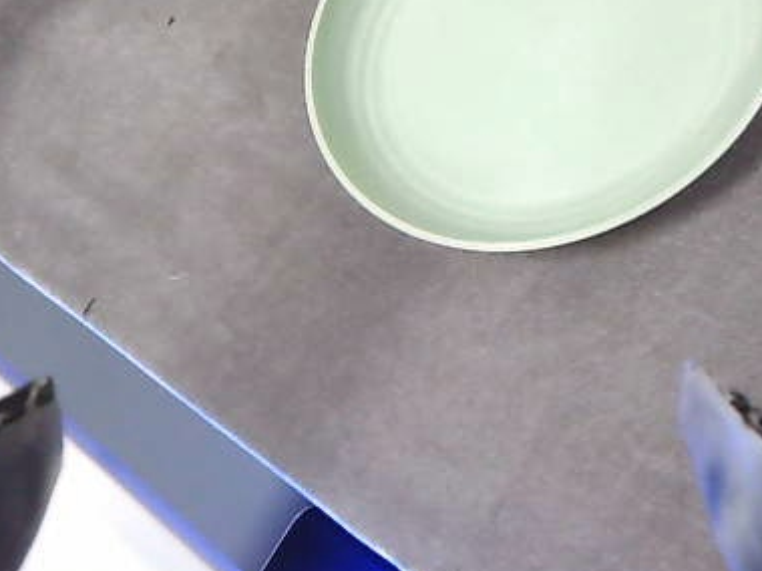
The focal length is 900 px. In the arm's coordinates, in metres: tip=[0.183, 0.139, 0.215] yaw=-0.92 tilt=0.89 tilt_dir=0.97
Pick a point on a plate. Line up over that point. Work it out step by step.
Plate: pixel (551, 31)
Where the gripper would land: (595, 557)
Offset right in the picture ≈ 0.004 m
Offset up in the picture ≈ 0.208 m
Picture right, in the arm's axes = (cos(yaw), sin(yaw)) = (cos(-0.92), sin(-0.92)) = (0.606, -0.796)
Picture up, in the arm's axes = (-sin(yaw), cos(yaw)) = (0.796, 0.606)
Move = offset right × picture right + offset up × picture up = 0.004 × (0.606, -0.796) + 0.208 × (0.796, 0.606) = (0.168, 0.123) m
Target = tip + move = (0.183, 0.139) + (0.168, 0.123) = (0.351, 0.262) m
Distance to move = √(0.168² + 0.123²) = 0.208 m
Lined up before the move (within 0.02 m)? 0.208 ≥ 0.02, so no
